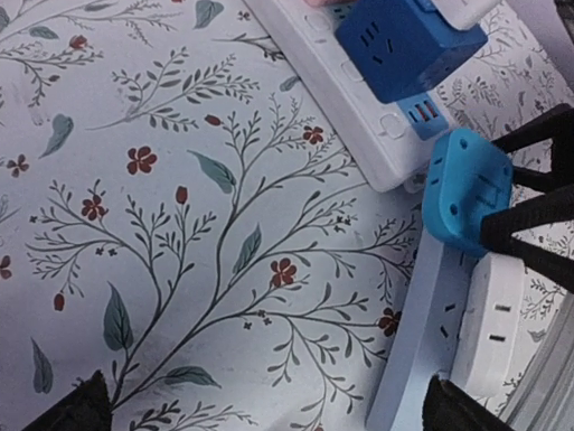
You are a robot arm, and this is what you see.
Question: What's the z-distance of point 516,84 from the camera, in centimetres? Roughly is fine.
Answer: 35 cm

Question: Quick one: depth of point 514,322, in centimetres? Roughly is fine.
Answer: 15 cm

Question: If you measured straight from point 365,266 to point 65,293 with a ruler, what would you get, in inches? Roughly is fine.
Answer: 6 in

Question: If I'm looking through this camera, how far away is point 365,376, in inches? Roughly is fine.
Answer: 8 in

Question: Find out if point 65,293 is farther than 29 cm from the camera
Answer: no

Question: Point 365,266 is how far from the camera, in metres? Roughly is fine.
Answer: 0.22 m

